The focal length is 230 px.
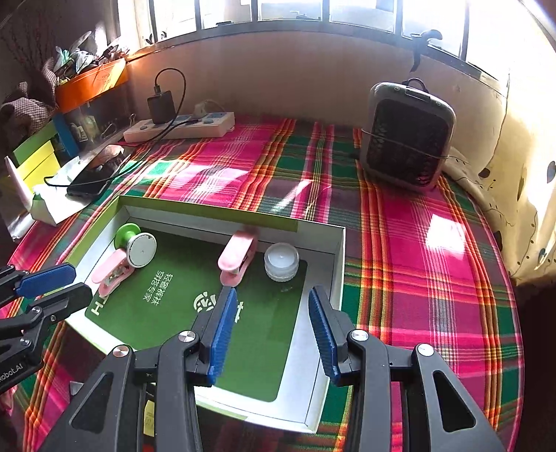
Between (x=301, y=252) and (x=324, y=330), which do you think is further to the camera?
(x=301, y=252)

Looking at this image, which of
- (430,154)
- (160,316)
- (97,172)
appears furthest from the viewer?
(97,172)

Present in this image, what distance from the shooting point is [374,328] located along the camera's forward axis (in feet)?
0.504

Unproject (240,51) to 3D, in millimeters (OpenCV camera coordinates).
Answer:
(-74, -367, 368)

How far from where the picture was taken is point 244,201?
0.839 ft

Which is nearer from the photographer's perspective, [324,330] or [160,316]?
[324,330]

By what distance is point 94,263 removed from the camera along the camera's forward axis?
0.607ft

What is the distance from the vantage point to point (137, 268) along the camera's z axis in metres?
0.187

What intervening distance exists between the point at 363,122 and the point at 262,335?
43.3 cm

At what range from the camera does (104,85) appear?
1.196 ft

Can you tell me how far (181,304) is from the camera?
0.542 ft

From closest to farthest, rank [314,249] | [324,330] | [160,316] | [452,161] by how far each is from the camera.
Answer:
[324,330]
[160,316]
[314,249]
[452,161]

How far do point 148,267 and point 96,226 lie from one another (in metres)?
0.080

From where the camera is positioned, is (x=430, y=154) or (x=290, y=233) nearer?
(x=290, y=233)

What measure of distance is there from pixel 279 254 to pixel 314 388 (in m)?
0.105

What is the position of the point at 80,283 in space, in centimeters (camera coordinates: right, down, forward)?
(-13.4, 3.8, 10.8)

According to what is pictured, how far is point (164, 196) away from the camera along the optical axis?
10.44 inches

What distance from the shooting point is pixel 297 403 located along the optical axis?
0.115 m

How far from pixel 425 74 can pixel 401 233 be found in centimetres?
33.7

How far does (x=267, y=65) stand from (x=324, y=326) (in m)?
0.475

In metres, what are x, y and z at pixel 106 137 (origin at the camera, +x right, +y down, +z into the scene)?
(-0.472, -0.254, 0.462)

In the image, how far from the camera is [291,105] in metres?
0.430

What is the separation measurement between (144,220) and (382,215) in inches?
10.81
